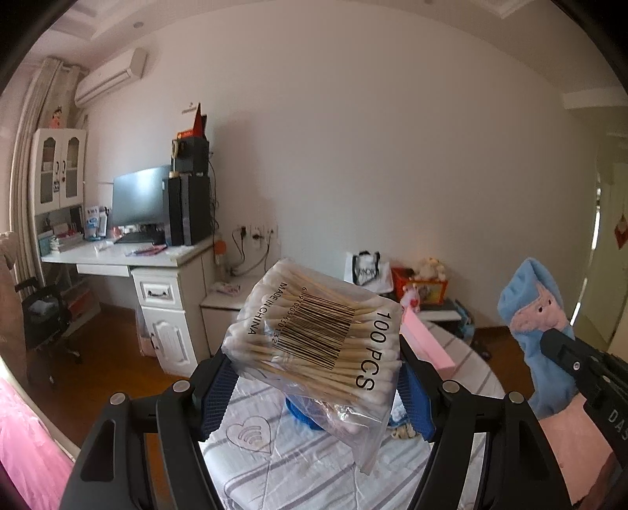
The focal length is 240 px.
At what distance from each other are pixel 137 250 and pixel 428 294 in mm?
1703

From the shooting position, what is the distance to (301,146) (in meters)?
1.348

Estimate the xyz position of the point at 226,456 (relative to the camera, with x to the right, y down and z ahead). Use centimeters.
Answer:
(-11.4, 23.4, 23.8)

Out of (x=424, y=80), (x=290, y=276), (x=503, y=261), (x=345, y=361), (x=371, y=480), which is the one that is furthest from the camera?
(x=503, y=261)

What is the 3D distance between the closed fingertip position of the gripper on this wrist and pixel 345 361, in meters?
0.041

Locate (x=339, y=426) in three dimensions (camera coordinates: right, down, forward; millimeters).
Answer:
(10, 64, 90)

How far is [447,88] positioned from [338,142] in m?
0.951

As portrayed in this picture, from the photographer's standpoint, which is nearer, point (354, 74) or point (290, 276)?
point (290, 276)

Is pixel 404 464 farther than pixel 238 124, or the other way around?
pixel 238 124

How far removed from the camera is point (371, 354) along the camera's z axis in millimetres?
93

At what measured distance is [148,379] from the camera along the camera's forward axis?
113.1 cm

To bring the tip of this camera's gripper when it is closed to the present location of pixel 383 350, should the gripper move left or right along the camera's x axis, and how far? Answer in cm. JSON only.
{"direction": "right", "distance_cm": 2.7}

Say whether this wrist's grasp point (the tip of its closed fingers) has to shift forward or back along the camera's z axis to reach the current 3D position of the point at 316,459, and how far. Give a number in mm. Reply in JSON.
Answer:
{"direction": "forward", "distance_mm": 114}

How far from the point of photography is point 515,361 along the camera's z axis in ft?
4.397

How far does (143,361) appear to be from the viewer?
125.9 centimetres

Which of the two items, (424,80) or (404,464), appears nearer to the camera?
(404,464)

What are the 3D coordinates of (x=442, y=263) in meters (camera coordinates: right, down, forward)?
(0.911, -0.081, 1.604)

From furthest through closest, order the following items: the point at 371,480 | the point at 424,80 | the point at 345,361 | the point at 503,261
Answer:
the point at 503,261, the point at 424,80, the point at 371,480, the point at 345,361

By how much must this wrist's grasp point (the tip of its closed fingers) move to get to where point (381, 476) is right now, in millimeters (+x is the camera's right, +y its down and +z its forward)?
(80, 209, 85)

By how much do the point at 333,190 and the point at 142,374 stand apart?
5.400 feet

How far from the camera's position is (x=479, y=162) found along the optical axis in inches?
53.20

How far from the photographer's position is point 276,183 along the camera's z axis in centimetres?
142.2

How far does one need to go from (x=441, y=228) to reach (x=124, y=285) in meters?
2.496

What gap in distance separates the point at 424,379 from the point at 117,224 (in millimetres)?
1980

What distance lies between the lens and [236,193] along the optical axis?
4.708 ft

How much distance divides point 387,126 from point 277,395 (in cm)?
155.4

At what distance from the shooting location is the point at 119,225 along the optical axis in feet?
4.406
